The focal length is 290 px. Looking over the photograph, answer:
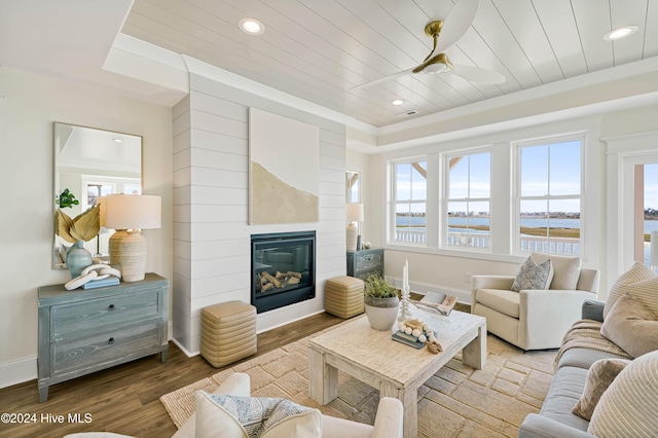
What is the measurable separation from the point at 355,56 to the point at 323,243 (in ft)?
7.25

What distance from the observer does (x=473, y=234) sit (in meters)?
4.31

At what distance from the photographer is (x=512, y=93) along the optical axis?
3.39m

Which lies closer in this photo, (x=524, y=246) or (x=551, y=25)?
(x=551, y=25)

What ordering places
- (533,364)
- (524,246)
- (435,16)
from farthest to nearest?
(524,246) > (533,364) > (435,16)

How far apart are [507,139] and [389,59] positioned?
2289mm

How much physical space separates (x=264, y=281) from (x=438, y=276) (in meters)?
2.73

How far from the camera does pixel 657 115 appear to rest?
2895mm

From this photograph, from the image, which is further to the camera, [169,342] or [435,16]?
[169,342]

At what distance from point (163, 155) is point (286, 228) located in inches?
58.3

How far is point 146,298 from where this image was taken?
243 centimetres

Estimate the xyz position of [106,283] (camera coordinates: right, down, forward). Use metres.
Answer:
(-1.77, 0.51, 2.30)

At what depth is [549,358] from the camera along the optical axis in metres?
2.59

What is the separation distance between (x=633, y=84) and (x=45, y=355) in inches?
210

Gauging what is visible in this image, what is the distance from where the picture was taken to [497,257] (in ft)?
13.0

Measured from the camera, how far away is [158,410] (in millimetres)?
1933

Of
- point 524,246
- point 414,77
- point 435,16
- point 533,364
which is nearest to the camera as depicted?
point 435,16

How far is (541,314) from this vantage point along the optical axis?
2.66 metres

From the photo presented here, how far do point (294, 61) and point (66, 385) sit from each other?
3.21 metres

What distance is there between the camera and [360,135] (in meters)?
4.52

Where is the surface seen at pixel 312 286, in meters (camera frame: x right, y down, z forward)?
(-0.22, 0.86, 3.71)

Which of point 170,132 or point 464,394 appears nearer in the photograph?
point 464,394

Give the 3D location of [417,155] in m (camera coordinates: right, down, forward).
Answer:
(1.48, -1.05, 4.82)
